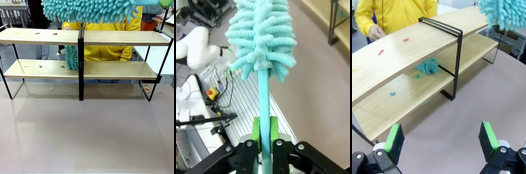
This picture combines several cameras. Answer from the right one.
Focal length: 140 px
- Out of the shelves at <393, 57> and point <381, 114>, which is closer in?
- The shelves at <393, 57>
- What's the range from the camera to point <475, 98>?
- 762 mm
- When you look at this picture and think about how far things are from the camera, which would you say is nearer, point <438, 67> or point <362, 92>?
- Point <362, 92>
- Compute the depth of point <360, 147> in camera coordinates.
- 517 mm
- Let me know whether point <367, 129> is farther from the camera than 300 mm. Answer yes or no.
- Yes
